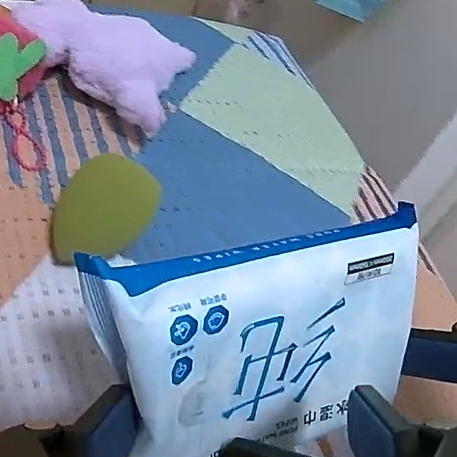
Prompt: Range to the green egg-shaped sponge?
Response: roughly 24.1 centimetres

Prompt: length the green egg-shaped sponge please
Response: roughly 5.3 centimetres

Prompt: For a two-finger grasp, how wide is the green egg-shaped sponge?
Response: roughly 3.7 centimetres

